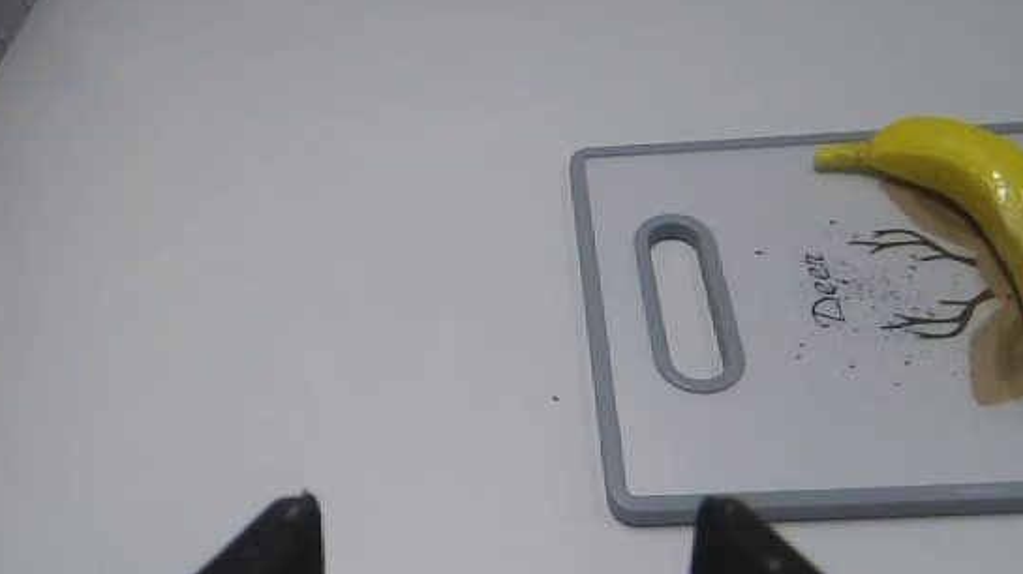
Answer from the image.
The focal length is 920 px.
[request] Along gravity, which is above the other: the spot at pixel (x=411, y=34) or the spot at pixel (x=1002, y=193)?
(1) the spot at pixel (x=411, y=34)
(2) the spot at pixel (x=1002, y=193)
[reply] 2
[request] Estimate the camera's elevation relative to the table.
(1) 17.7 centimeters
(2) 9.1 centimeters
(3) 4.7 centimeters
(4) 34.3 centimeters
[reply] 4
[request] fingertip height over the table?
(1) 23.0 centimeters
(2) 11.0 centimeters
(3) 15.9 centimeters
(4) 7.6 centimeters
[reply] 1
